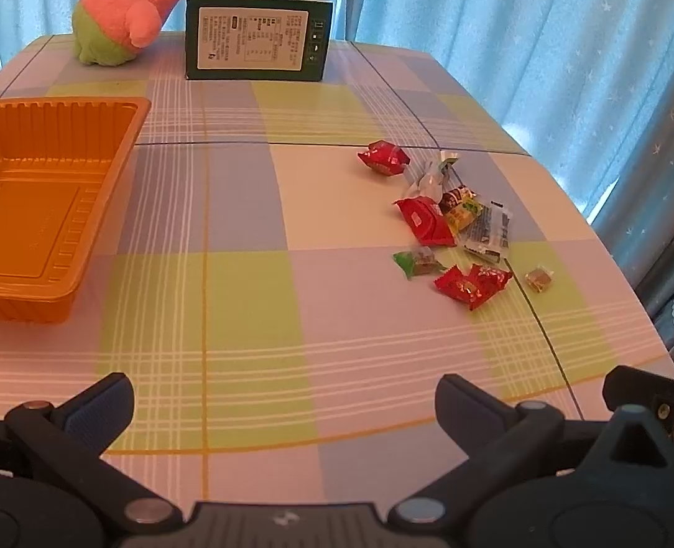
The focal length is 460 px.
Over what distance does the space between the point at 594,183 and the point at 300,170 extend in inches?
37.03

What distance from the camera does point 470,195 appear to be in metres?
0.484

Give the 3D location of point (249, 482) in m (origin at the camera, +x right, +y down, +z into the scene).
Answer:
(-0.051, 0.128, 0.259)

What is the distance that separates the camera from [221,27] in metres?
0.559

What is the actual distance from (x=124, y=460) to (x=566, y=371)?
1.160 ft

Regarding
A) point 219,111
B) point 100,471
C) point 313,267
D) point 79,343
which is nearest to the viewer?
point 100,471

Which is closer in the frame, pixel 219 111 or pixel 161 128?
pixel 161 128

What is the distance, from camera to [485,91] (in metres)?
0.979

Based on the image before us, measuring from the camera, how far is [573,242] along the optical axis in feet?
1.652

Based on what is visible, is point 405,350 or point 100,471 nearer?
point 100,471

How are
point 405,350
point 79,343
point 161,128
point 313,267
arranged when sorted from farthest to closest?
point 161,128 → point 313,267 → point 405,350 → point 79,343

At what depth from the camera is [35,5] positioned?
0.809 metres

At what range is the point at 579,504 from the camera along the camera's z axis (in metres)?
0.058

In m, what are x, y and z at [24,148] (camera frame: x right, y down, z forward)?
(-0.337, -0.138, 0.409)

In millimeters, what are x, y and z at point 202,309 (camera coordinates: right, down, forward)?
(-102, 27, 341)

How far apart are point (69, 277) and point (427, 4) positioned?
2.975ft

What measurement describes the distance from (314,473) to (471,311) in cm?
20.1

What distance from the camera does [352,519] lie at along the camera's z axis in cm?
5.9

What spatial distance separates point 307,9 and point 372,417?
0.541m

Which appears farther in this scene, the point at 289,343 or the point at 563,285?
the point at 563,285

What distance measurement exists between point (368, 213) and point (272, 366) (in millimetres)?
203

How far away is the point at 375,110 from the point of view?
24.69 inches

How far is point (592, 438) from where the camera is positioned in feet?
0.271
